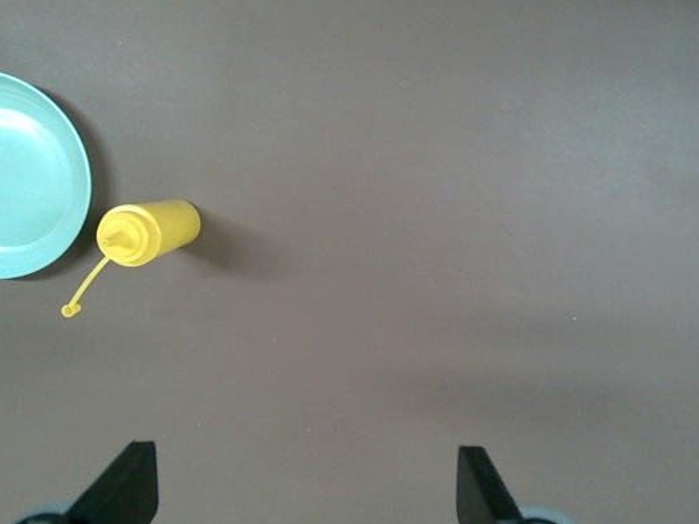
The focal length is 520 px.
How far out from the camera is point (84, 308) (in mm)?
536

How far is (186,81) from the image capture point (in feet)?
1.647

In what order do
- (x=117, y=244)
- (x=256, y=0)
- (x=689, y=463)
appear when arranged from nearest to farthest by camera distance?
(x=117, y=244), (x=256, y=0), (x=689, y=463)

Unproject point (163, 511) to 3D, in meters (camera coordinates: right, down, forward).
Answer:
(-0.213, 0.286, 0.577)

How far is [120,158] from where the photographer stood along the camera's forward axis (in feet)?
1.682

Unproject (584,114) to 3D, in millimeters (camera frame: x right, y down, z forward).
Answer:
(236, -148, 517)

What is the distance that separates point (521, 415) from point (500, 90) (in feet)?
1.144

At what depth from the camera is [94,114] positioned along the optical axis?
1.657 feet

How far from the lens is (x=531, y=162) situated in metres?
0.524

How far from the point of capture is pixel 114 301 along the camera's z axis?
21.10 inches

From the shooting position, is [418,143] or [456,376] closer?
[418,143]

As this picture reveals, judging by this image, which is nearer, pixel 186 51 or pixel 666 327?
pixel 186 51

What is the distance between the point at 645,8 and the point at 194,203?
485mm

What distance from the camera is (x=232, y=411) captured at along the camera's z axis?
0.559m

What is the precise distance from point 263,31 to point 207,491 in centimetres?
49.6

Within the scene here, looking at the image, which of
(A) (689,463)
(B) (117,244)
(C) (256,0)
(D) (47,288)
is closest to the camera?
(B) (117,244)

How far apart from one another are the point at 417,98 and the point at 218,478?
0.463 m

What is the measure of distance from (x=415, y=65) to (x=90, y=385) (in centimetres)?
47.8

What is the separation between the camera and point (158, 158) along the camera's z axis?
0.513m

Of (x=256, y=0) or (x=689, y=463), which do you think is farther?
(x=689, y=463)

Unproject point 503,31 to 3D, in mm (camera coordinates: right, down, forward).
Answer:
(150, -225, 502)

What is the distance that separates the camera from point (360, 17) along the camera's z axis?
19.57 inches

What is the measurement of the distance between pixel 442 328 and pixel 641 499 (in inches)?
12.57
